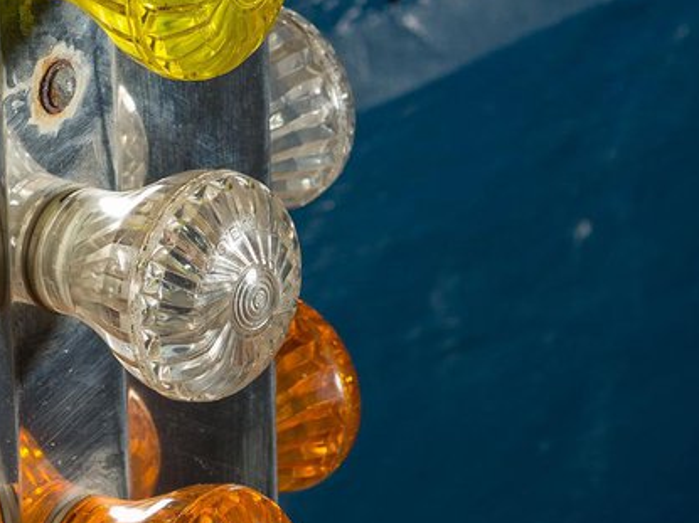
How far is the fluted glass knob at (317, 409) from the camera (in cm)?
129.0
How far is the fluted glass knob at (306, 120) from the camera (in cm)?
126.3
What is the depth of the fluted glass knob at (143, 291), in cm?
115.9
